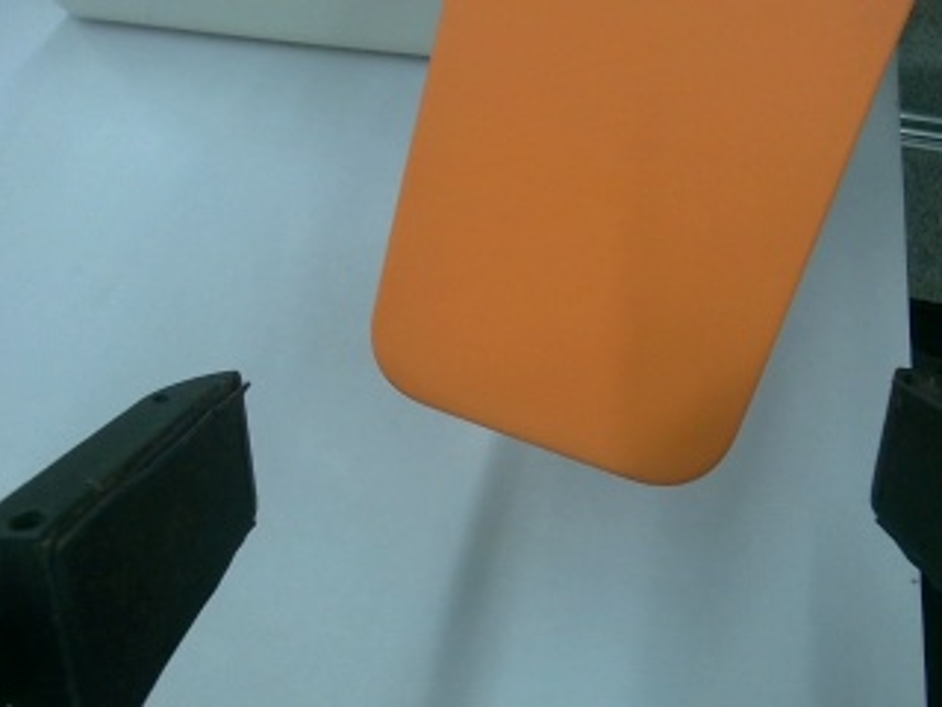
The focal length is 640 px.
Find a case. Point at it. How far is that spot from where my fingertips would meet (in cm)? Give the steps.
Where the fingertips would meet: pixel (549, 396), depth ~ 11.4 cm
Case: pixel (637, 222), depth ~ 11.4 cm
Forward = object depth - fingertip depth = 11.4 - 11.4 = 0.0 cm
Right of the fingertips ~ 1.6 cm
Down from the fingertips ~ -3.1 cm
Total distance = sqrt(forward**2 + right**2 + down**2) = sqrt(0.0**2 + 1.6**2 + (-3.1)**2) = 3.5 cm
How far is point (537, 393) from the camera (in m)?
0.125
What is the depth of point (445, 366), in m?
0.129
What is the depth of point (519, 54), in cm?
11.3
